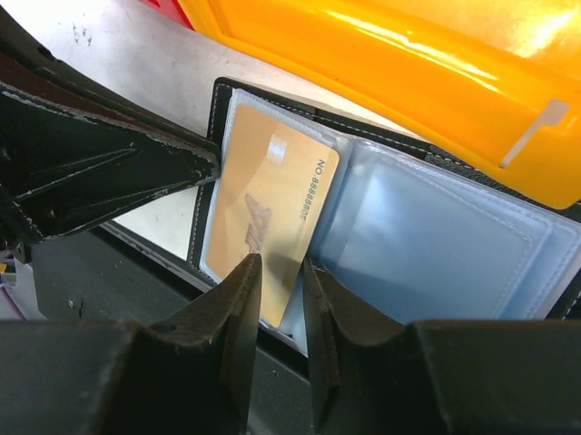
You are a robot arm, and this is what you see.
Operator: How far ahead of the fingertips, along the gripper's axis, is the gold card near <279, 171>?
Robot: 0.026 m
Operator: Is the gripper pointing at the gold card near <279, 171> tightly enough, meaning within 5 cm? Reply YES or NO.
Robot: YES
